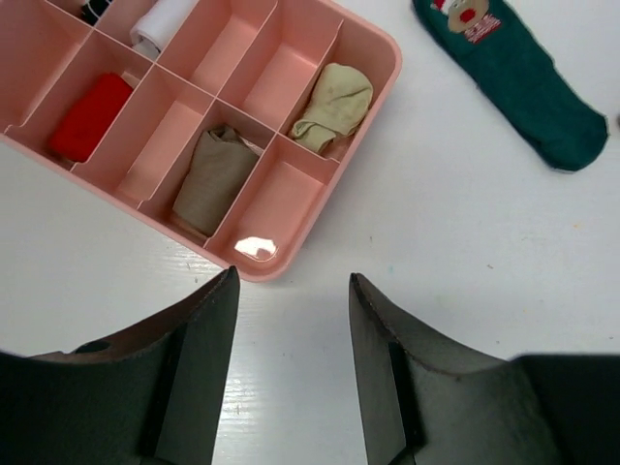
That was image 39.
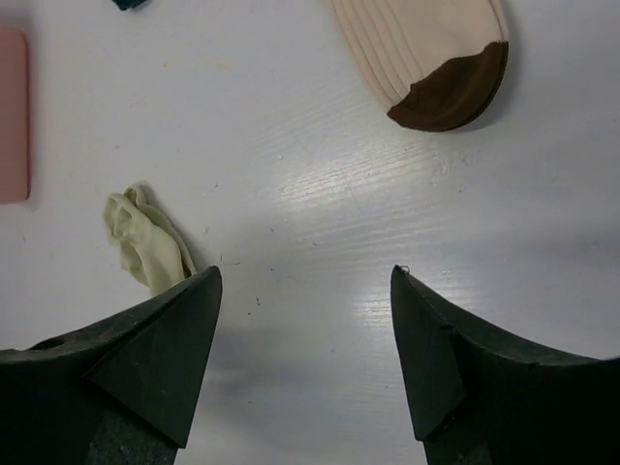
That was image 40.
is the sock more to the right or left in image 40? right
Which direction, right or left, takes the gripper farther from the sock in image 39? left
